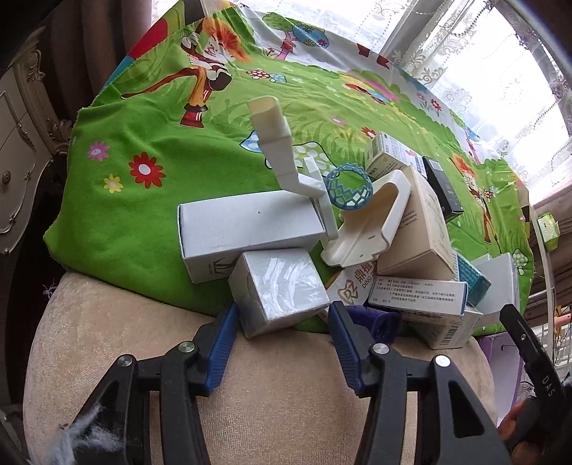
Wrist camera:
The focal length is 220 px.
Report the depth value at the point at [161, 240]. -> approximately 14.2 centimeters
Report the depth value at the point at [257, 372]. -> approximately 9.9 centimeters
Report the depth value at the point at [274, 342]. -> approximately 12.5 centimeters
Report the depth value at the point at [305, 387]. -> approximately 9.5 centimeters
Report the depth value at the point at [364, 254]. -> approximately 14.0 centimeters
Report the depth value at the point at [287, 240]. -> approximately 12.4 centimeters
